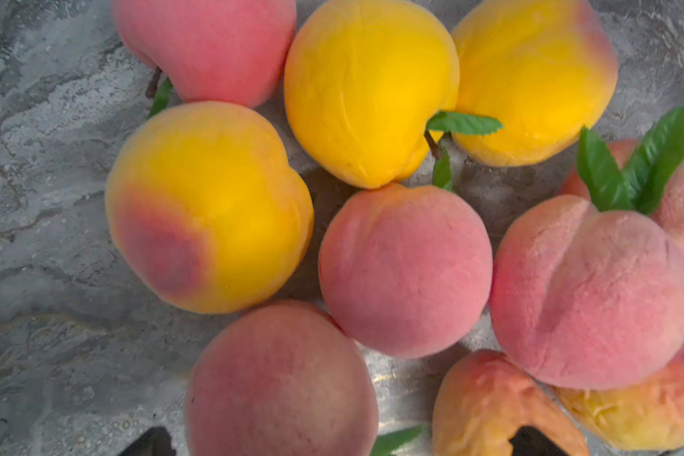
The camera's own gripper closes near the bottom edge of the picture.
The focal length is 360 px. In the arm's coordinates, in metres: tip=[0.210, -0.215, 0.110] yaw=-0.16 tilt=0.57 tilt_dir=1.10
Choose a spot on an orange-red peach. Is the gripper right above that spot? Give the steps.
Orange-red peach: pixel (279, 397)
Going straight down, the gripper lands at: (329, 413)
Error right in the image: about -0.016 m
Error up in the image: about 0.006 m
Image right, in the arm's axes = (cos(yaw), sin(yaw)) = (cos(-0.16), sin(-0.16)) = (0.987, -0.159)
Image up, in the arm's axes = (-sin(yaw), cos(yaw)) = (0.159, 0.987)
Move = error right * image right + error up * image up = -0.016 * (0.987, -0.159) + 0.006 * (0.159, 0.987) = (-0.015, 0.008) m
Target = tip + move = (0.210, -0.215) + (-0.015, 0.008) = (0.195, -0.207) m
Distance to move = sqrt((-0.015)^2 + 0.008^2) = 0.017 m
Lined up (within 0.02 m)? 0.017 < 0.02, so yes
